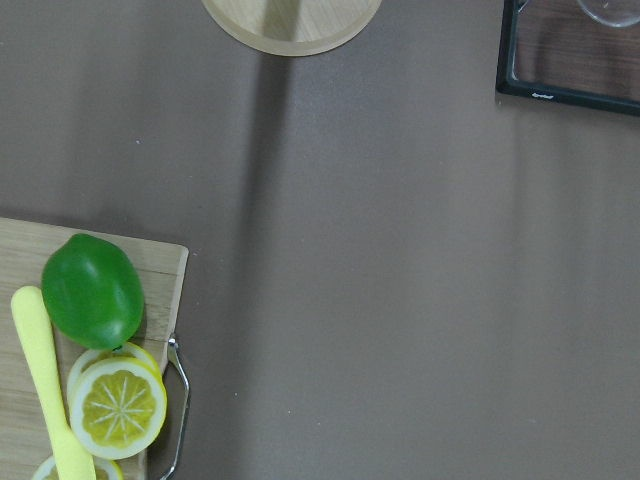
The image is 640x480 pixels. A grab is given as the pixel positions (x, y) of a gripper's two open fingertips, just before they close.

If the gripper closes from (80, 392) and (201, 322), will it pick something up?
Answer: No

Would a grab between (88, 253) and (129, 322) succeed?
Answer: No

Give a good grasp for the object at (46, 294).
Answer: [[57, 342], [147, 241]]

